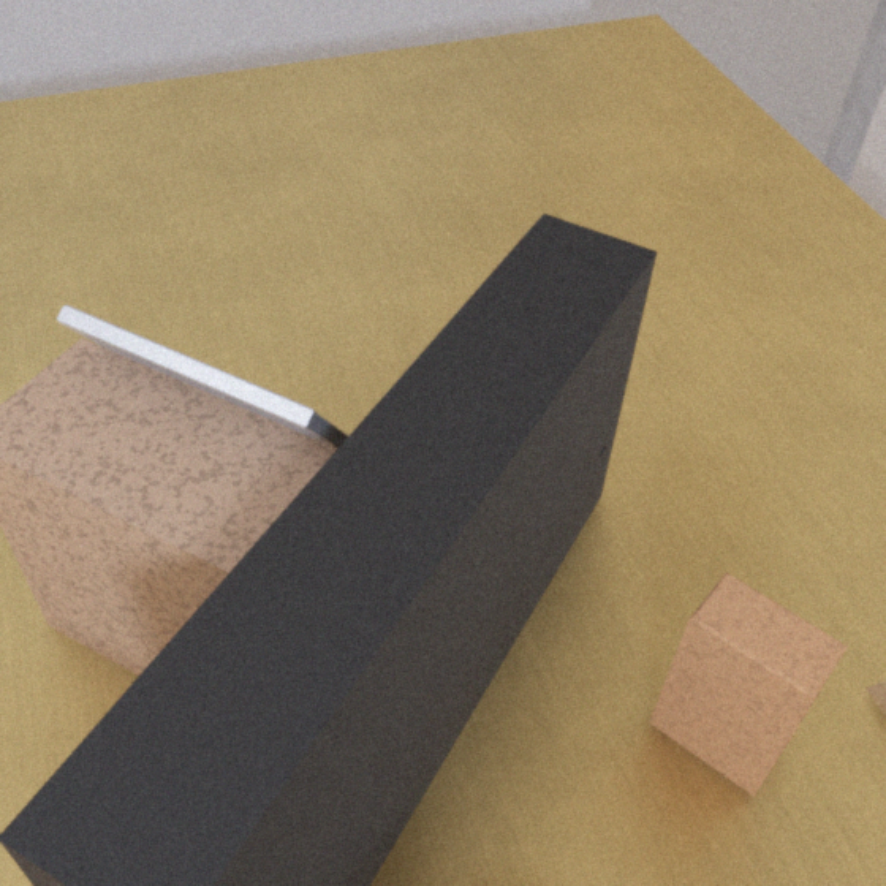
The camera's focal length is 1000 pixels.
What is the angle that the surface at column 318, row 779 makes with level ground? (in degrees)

90

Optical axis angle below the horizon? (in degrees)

47

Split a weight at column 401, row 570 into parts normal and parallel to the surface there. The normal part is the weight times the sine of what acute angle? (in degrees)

90

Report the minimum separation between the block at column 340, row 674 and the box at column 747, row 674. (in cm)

5

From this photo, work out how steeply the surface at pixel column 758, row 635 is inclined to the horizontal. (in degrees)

0

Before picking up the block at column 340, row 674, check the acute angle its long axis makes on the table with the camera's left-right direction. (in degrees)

61

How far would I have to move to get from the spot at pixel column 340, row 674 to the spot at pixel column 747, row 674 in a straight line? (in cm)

12

